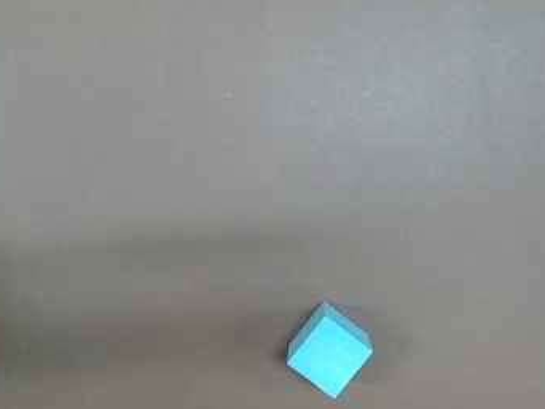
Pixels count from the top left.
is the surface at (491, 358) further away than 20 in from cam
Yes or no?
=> yes
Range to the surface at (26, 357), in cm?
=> 65.9 cm
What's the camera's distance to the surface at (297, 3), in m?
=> 0.612 m
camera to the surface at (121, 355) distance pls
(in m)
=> 0.653 m
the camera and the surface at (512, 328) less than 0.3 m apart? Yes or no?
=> no
